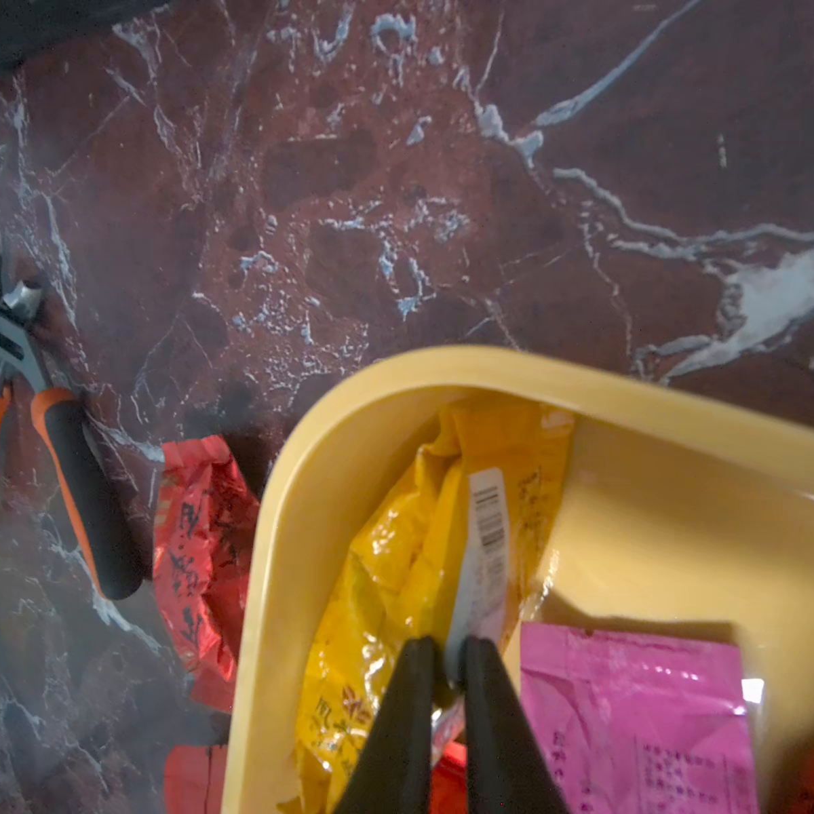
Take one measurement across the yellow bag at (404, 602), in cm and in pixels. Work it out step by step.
Actual span ~ 4.0 cm
Endpoints: (339, 577), (506, 642)
Span in the image = sqrt((506 - 339)**2 + (642 - 577)**2) = 179 px
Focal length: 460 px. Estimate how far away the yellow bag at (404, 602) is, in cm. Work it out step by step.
Distance from the camera = focal length * actual span / span in the image = 460 * 4.0 / 179 = 10.3 cm
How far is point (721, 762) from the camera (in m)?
0.105
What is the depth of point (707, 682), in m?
0.110
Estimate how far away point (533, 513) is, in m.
0.112
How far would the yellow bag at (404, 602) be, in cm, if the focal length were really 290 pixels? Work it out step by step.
Distance from the camera = focal length * actual span / span in the image = 290 * 4.0 / 179 = 6.5 cm
